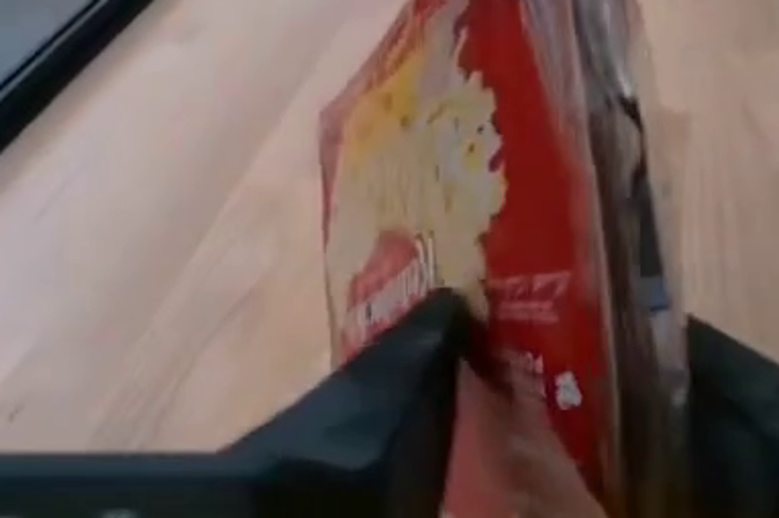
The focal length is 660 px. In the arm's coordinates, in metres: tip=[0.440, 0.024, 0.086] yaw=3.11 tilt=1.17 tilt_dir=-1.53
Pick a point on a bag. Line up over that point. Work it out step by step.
Bag: pixel (498, 145)
Going straight down, the gripper lands at: (543, 328)
Offset right in the image ≈ -0.002 m
Offset up in the image ≈ 0.008 m
Image right, in the arm's axes = (cos(yaw), sin(yaw)) = (cos(3.11), sin(3.11)) = (-1.000, 0.032)
Image up, in the arm's axes = (-sin(yaw), cos(yaw)) = (-0.032, -1.000)
Move = offset right × image right + offset up × image up = -0.002 × (-1.000, 0.032) + 0.008 × (-0.032, -1.000) = (0.002, -0.008) m
New position = tip + move = (0.440, 0.024) + (0.002, -0.008) = (0.442, 0.016) m
Length of the move = √(0.002² + (-0.008)²) = 0.008 m
Lined up before moving (within 0.02 m)? 0.008 < 0.02, so yes
